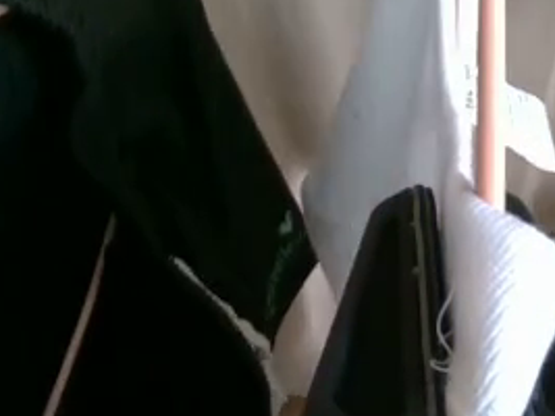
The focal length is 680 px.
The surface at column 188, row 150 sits 34.3 centimeters from the camera.
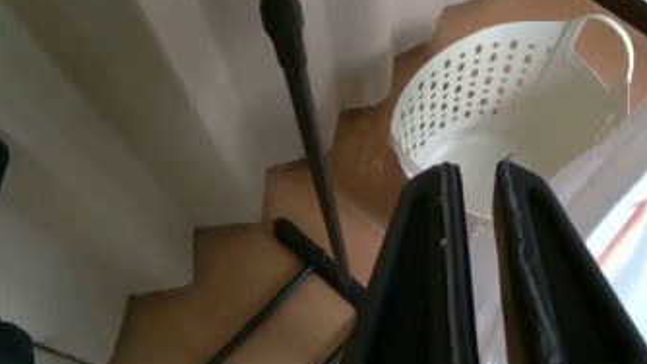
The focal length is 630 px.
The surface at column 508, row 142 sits 127.2 centimeters from the camera.
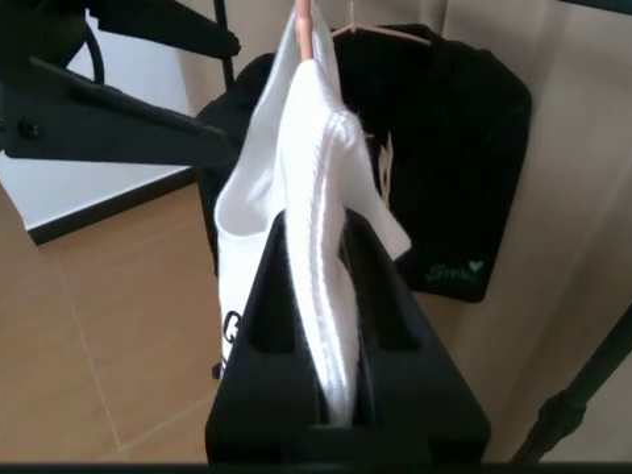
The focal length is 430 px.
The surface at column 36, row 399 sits 122.2 centimeters from the camera.
